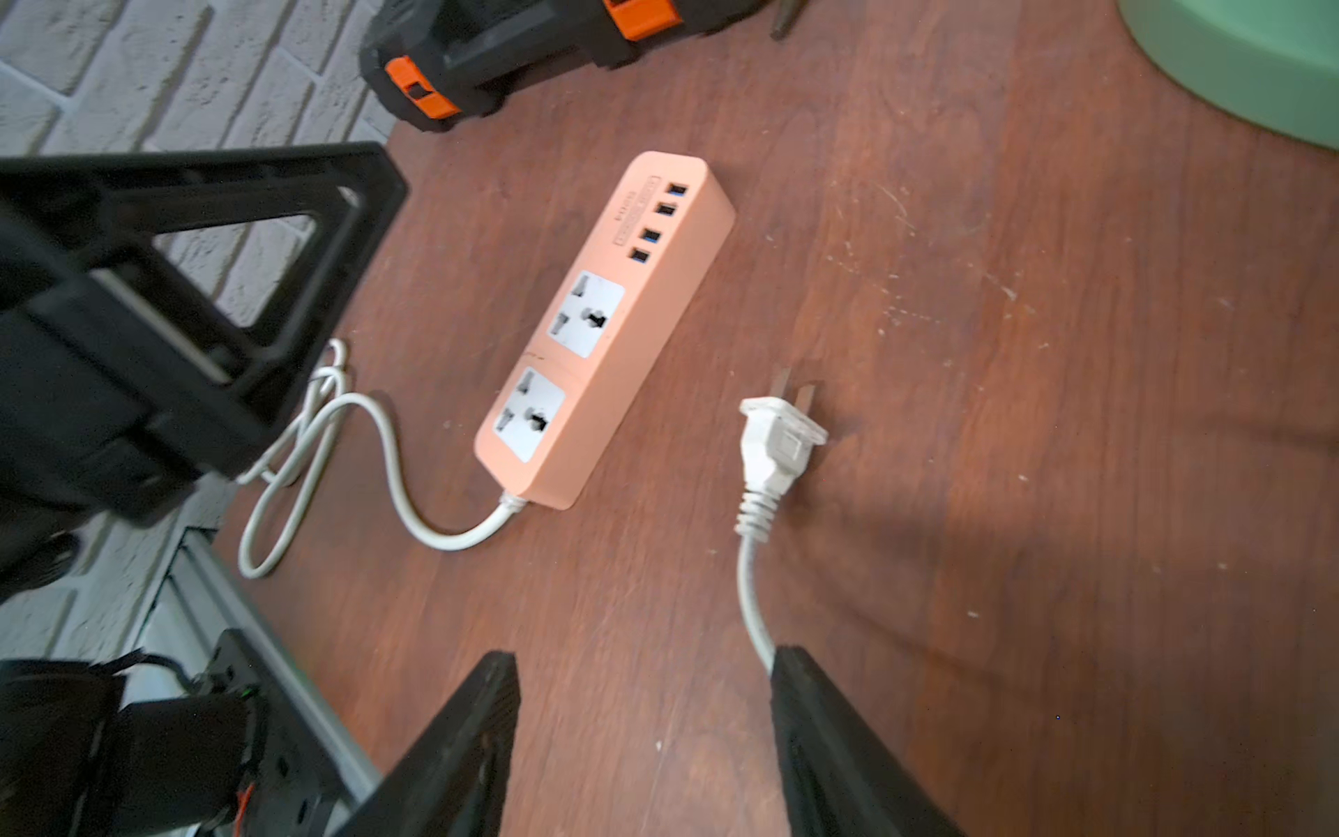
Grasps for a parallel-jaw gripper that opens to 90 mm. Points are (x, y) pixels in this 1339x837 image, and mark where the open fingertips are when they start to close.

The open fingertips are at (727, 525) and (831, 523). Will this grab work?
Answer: Yes

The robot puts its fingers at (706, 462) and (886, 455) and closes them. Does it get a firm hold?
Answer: Yes

